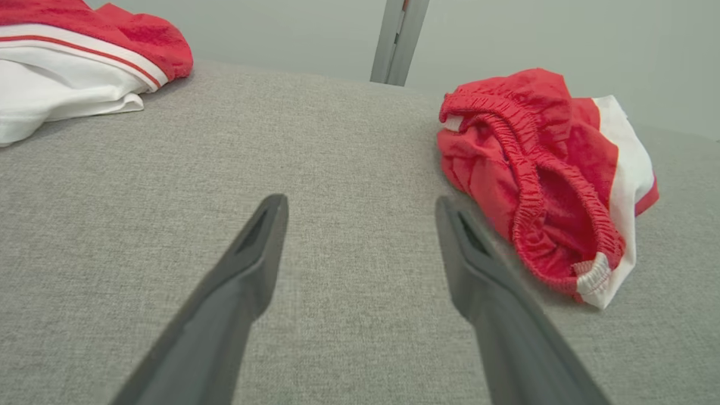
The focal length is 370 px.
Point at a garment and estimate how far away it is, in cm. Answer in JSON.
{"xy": [543, 152], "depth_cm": 25.7}
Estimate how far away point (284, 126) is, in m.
0.310
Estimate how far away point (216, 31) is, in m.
0.659
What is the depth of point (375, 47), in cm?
71.0
